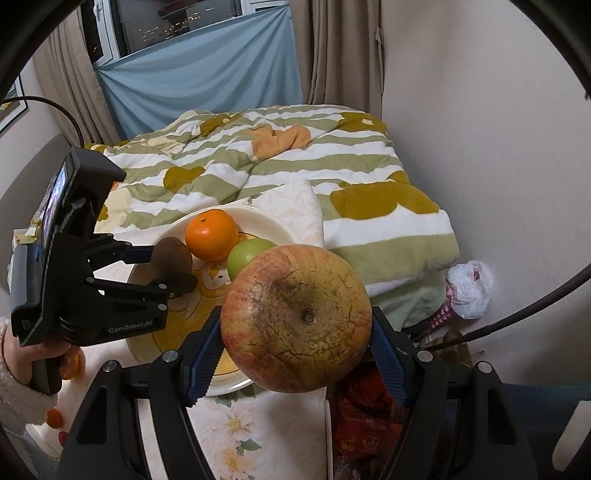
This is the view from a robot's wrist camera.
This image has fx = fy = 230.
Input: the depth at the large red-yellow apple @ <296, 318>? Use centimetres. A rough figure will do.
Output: 8 centimetres
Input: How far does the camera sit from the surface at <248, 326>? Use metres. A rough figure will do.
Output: 0.08 metres
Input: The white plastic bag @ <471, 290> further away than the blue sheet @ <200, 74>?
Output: No
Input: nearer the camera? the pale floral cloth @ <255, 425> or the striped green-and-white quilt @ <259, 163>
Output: The pale floral cloth
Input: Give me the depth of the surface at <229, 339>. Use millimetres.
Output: 81 millimetres
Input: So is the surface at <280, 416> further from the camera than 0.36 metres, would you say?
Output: No
